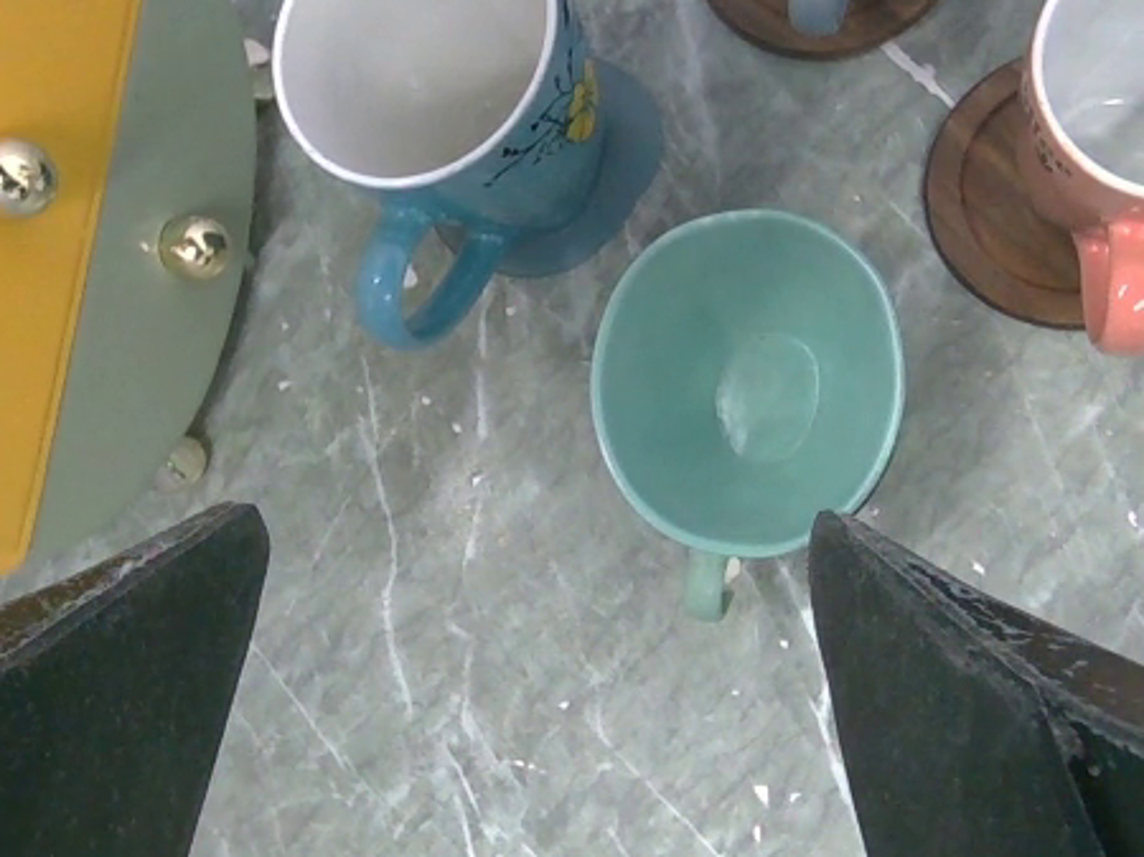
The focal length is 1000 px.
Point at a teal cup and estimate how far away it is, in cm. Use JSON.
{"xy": [746, 367], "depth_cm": 32.9}
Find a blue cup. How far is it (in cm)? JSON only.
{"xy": [441, 82], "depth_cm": 31.7}
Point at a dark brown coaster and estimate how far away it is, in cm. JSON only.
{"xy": [1000, 247], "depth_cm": 31.1}
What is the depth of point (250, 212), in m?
0.37
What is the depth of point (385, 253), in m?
0.28
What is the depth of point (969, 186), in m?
0.32
